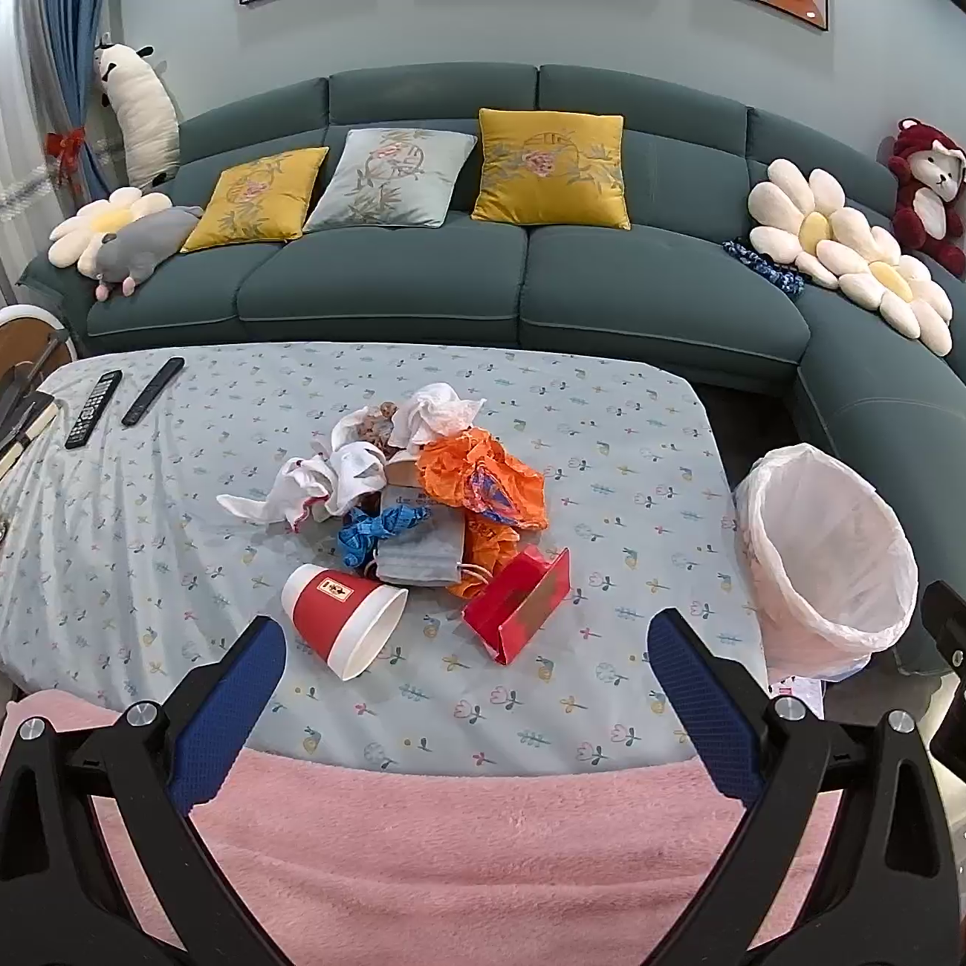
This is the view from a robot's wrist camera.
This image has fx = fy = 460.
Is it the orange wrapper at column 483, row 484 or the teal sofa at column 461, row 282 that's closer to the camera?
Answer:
orange wrapper
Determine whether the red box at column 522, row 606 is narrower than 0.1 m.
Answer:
Yes.
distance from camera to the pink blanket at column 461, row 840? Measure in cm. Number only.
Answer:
23.9
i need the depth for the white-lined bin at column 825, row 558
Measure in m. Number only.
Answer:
0.475
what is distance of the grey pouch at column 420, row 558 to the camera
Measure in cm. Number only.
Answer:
37.1
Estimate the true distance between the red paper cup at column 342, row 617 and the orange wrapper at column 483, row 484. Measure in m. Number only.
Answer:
0.160
